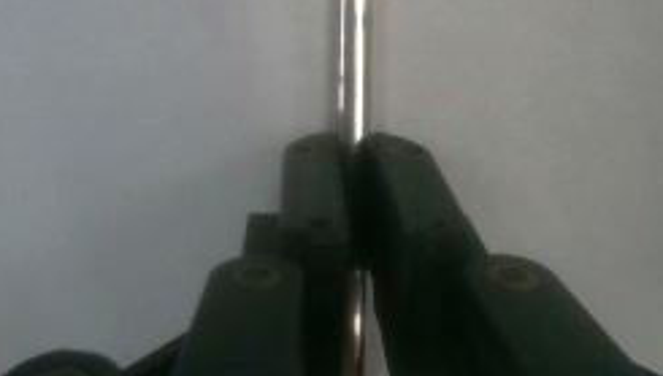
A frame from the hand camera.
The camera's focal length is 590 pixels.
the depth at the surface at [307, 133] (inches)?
4.3 inches
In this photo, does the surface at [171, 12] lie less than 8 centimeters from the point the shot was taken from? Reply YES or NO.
NO
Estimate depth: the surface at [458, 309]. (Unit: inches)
2.8 inches
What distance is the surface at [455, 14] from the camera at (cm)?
10.6 centimeters
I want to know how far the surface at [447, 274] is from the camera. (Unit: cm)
7.3 centimeters
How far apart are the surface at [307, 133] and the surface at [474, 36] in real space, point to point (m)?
0.036 meters
